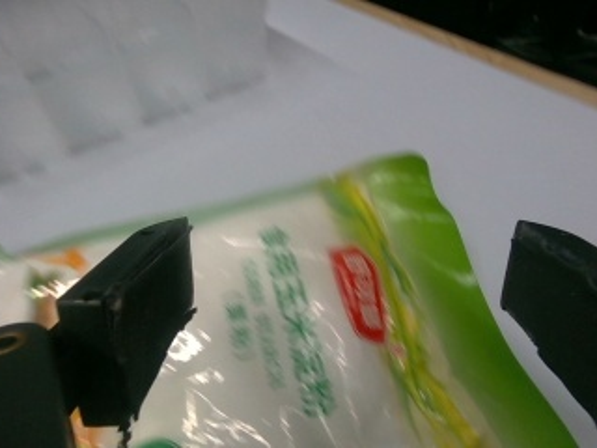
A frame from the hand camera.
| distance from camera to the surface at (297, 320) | 15 centimeters |
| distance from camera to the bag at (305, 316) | 15 centimeters |
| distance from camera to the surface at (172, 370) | 14 centimeters |
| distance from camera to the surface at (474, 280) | 18 centimeters |
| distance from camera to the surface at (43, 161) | 25 centimeters |
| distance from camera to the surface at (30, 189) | 24 centimeters |
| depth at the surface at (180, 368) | 14 centimeters |
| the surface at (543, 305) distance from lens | 8 centimeters |
